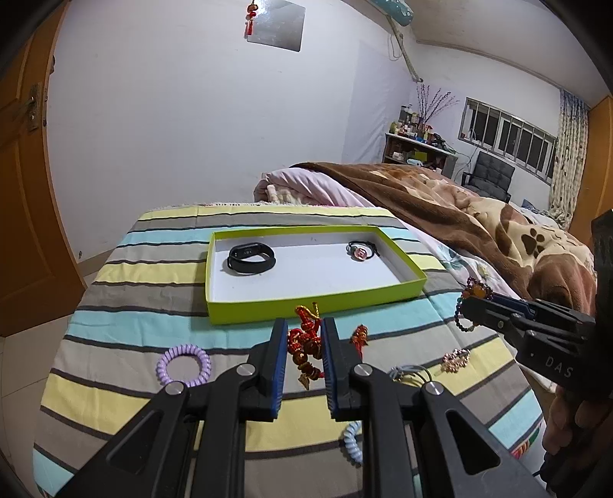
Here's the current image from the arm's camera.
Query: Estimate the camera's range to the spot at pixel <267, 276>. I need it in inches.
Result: Maybe 12.1 in.
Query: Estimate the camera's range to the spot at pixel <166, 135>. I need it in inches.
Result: Maybe 36.6 in.
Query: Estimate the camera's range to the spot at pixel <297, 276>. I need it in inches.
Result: Maybe 12.5 in.
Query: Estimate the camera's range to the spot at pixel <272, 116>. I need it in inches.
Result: Maybe 49.7 in.
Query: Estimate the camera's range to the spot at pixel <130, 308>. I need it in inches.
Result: Maybe 8.8 in.
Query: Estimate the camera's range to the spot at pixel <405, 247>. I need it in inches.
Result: Maybe 16.3 in.
